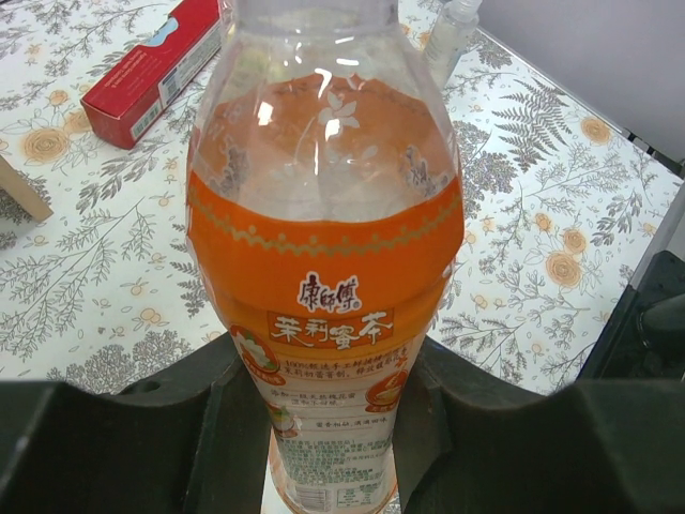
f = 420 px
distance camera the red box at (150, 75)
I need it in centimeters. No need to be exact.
39 centimeters
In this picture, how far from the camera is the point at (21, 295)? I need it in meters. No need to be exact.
0.34 meters
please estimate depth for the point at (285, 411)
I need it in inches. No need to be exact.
4 inches
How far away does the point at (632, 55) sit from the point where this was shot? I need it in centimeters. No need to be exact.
52 centimeters
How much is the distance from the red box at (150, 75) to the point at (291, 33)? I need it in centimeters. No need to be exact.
38 centimeters
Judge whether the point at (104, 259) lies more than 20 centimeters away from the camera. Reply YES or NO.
YES
